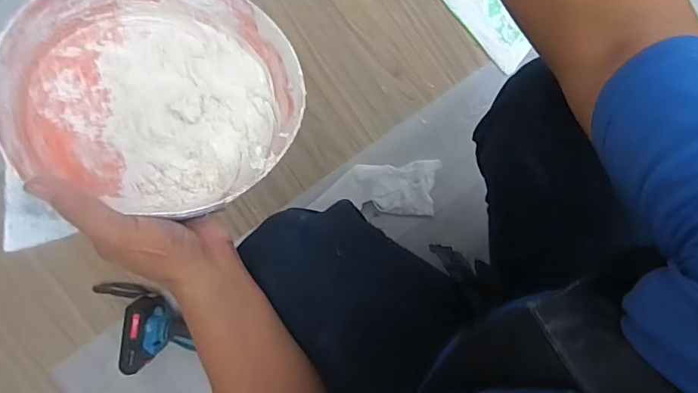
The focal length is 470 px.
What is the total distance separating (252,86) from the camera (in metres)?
0.447

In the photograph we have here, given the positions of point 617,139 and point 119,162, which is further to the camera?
point 119,162

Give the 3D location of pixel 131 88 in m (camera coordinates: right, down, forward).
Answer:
(-0.182, -0.092, 0.417)

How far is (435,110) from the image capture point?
73.5cm

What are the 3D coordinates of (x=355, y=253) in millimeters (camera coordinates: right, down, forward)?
(7, 54, 451)

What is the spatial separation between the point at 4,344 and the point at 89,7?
0.665 meters

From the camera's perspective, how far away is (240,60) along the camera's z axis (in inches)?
17.54

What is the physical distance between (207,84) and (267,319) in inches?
8.52

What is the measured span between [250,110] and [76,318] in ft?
1.857

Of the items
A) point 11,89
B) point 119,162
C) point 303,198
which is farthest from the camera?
point 303,198

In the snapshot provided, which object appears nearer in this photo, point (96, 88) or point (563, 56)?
point (563, 56)

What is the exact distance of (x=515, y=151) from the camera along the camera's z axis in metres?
0.432

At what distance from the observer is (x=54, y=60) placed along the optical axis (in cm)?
40.1

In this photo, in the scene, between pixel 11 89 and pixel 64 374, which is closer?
pixel 11 89

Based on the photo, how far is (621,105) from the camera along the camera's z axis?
25.7cm

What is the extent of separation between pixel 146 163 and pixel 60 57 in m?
0.108

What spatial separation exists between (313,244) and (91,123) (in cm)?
20.5

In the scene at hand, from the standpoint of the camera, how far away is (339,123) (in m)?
0.744

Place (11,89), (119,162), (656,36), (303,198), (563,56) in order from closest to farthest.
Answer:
(656,36) → (563,56) → (11,89) → (119,162) → (303,198)

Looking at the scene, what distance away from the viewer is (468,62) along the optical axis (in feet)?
2.391

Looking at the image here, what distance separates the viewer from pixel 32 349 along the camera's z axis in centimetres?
81.6

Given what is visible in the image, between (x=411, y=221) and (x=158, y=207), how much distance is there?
426 millimetres

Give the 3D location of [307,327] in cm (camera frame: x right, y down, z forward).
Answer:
(-3.5, 11.6, 42.4)
